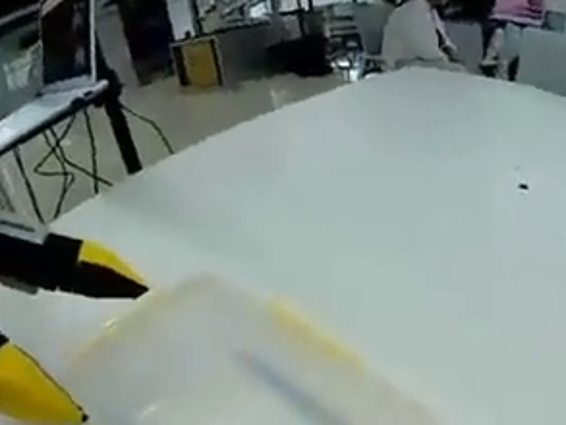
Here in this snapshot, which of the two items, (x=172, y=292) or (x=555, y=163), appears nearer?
(x=172, y=292)

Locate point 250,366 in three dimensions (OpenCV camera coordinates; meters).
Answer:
(-0.022, 0.101, 0.256)

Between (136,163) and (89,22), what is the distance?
1.211ft

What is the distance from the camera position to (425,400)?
0.211m

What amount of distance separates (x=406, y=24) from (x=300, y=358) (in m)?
2.037

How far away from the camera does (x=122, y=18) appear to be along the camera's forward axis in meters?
4.838

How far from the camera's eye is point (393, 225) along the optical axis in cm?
38.0

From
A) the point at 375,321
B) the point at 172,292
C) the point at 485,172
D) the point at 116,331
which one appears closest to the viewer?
the point at 375,321

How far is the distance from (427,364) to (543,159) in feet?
1.359

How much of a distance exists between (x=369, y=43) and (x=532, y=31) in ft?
4.971

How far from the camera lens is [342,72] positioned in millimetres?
3980

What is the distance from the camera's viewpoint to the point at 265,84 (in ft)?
13.283

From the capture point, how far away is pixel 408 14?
1850mm

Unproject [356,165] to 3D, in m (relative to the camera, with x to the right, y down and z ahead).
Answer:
(0.092, -0.062, 0.510)

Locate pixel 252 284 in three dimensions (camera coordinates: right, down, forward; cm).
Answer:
(-2.6, 5.9, 33.0)

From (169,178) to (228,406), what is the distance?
404mm

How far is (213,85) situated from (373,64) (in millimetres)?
2517

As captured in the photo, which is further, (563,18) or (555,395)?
(563,18)

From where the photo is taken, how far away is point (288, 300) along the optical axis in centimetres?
30.8

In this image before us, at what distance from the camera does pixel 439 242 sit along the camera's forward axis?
348 mm

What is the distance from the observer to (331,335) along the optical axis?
10.63 inches

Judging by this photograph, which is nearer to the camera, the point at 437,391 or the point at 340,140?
the point at 437,391

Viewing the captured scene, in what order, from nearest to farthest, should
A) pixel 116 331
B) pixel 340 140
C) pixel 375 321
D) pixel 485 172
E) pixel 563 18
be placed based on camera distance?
pixel 375 321, pixel 116 331, pixel 485 172, pixel 340 140, pixel 563 18
